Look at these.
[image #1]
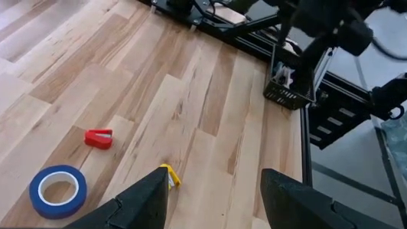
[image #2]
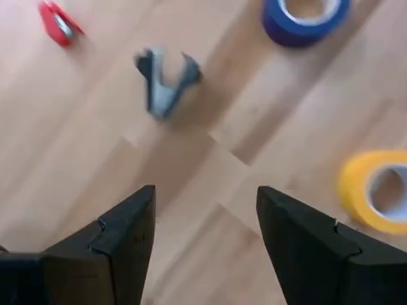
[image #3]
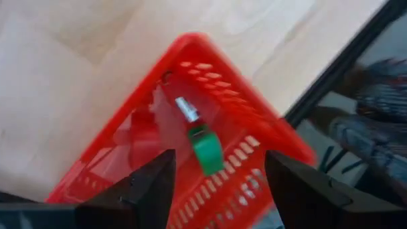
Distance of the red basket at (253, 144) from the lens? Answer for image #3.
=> 17.2 cm
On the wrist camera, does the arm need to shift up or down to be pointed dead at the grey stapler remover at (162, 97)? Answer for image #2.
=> up
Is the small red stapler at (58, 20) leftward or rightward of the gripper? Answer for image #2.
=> left
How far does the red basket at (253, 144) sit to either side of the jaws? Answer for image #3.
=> right: 3.2 cm
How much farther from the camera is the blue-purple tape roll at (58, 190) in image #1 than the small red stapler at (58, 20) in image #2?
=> 7.5 cm
